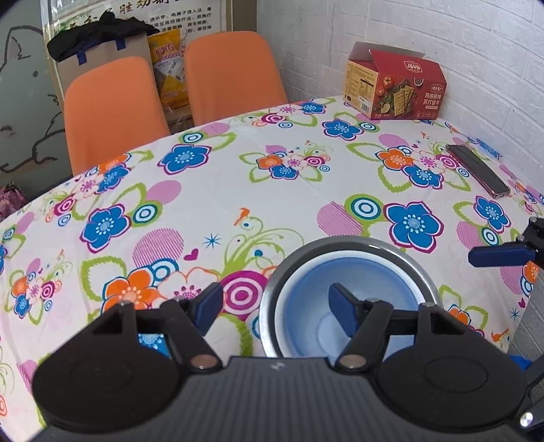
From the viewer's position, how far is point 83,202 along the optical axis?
1.010ft

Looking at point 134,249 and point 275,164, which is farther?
point 275,164

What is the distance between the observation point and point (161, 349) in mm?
181

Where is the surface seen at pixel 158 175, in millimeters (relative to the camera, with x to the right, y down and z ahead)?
(-185, -75, 346)

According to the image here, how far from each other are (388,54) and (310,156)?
0.312 meters

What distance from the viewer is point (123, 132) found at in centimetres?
66.8

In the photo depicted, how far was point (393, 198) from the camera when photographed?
317 millimetres

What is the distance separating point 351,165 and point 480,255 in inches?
9.76

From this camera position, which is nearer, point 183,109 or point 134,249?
point 134,249

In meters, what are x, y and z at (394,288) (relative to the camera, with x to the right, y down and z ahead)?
(0.092, 0.051, 0.187)

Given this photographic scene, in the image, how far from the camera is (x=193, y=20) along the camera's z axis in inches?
35.04

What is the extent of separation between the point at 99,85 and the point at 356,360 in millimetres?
922

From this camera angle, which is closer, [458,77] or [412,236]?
[412,236]

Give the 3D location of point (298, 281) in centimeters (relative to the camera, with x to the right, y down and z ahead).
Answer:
(1.3, 4.1, 18.5)

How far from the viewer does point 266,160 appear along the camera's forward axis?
36.7 centimetres

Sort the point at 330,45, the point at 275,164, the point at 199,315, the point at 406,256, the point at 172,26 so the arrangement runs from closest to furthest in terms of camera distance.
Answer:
the point at 199,315 → the point at 406,256 → the point at 275,164 → the point at 330,45 → the point at 172,26

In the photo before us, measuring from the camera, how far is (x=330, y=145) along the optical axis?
403 millimetres

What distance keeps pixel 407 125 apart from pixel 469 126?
0.194m

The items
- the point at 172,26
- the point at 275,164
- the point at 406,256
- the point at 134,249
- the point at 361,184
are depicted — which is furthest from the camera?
the point at 172,26

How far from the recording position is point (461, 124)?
488 millimetres

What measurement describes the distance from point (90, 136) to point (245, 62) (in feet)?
1.994

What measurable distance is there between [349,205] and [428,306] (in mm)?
229

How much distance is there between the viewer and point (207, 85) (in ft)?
2.502
